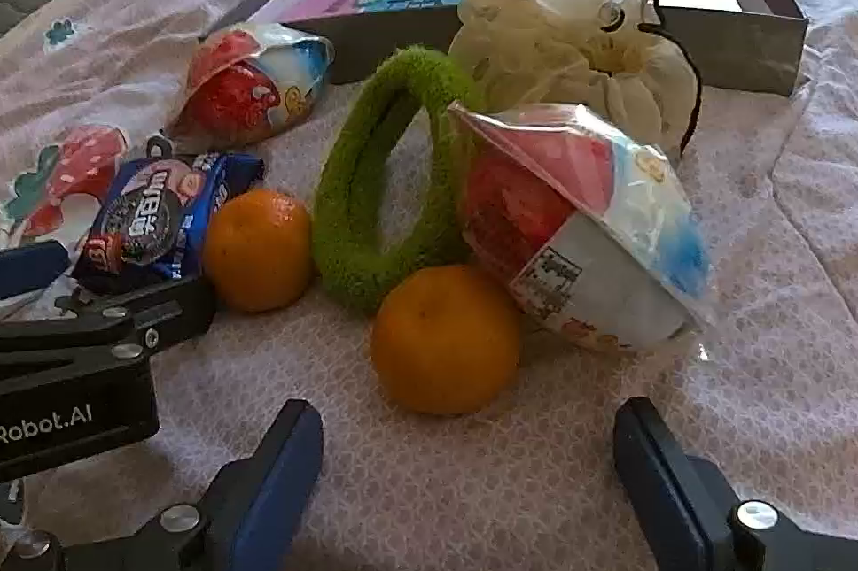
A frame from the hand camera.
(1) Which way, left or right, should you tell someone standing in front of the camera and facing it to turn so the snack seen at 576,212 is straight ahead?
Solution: left
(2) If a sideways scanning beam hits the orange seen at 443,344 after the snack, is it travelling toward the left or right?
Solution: left
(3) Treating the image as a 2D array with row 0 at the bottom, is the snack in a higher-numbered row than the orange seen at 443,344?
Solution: yes
